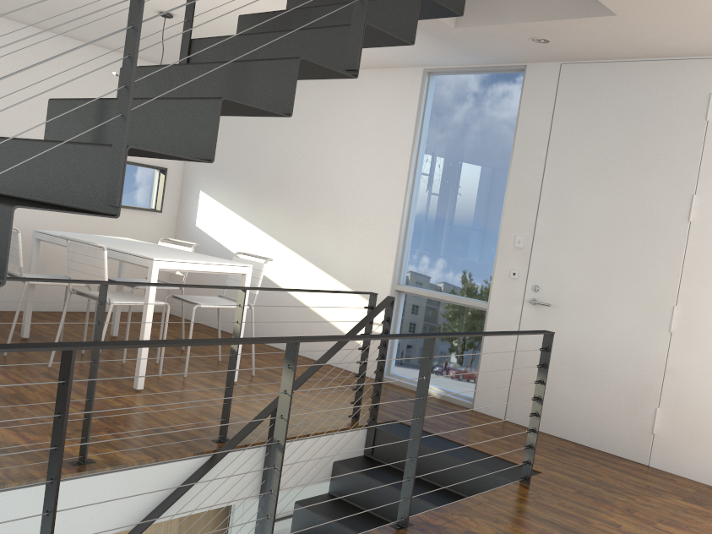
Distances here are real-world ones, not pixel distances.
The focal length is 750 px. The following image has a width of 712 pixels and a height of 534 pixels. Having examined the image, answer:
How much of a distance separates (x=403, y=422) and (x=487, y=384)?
774mm

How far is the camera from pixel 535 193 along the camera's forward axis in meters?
4.56

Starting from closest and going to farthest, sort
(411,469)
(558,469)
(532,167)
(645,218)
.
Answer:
(411,469), (558,469), (645,218), (532,167)

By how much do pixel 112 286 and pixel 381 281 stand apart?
261cm

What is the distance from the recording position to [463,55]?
15.4 feet

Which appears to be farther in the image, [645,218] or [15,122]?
[15,122]

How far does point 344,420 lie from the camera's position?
4.06 m

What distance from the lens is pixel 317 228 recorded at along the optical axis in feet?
18.9

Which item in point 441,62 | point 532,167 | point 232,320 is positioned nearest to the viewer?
point 532,167

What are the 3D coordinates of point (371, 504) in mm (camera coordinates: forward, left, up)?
(3697, -75, -1172)

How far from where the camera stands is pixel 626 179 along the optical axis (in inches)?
165

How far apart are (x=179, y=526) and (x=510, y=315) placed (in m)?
2.33

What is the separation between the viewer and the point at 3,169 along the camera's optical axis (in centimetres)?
213

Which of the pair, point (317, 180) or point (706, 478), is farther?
point (317, 180)

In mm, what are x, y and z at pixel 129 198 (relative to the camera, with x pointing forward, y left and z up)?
(6629, 2006, 610)

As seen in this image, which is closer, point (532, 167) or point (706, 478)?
point (706, 478)

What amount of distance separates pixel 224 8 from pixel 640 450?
3431 millimetres

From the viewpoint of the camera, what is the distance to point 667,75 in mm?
4078

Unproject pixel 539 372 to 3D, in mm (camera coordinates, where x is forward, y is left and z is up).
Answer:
(3402, -832, -478)

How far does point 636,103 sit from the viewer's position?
418cm

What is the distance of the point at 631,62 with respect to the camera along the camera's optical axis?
421 cm

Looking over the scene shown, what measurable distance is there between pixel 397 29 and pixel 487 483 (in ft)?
7.10

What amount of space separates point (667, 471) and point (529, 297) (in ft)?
4.01
